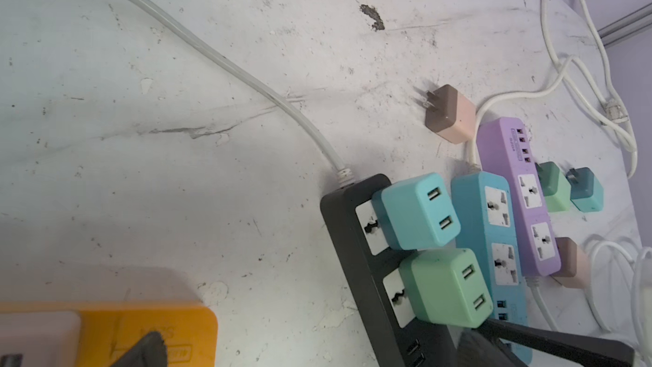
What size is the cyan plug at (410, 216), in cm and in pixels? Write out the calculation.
Actual size ≈ 4.9 cm
Opposite edges: (381, 227), (451, 203)
Size in the image = √((451 − 381)² + (227 − 203)²) = 74 px
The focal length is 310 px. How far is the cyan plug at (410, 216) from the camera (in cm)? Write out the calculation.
Distance from the camera = focal length × actual size ÷ size in the image = 310 × 4.9 ÷ 74 = 20.5 cm
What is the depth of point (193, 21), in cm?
22.4
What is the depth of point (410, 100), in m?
0.319
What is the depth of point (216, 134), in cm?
21.4
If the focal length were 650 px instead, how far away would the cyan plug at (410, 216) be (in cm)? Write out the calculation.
Distance from the camera = focal length × actual size ÷ size in the image = 650 × 4.9 ÷ 74 = 43.0 cm
